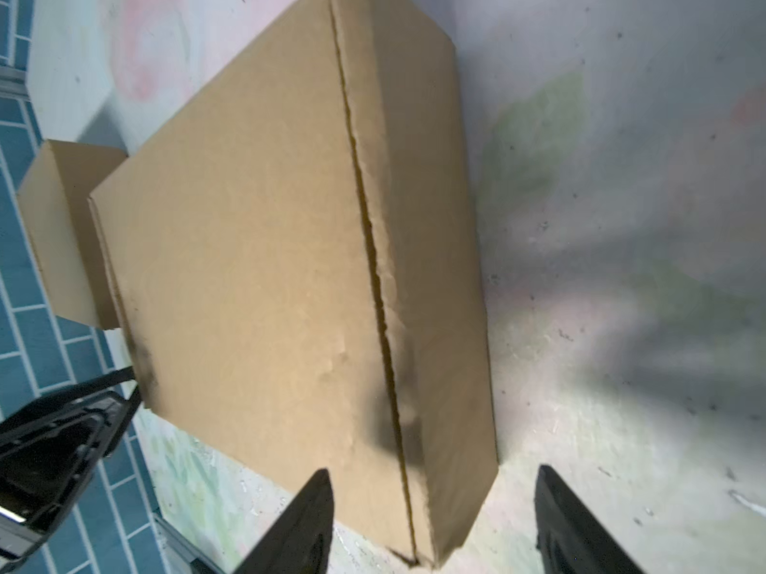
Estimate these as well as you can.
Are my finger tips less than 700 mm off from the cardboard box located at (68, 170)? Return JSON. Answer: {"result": true}
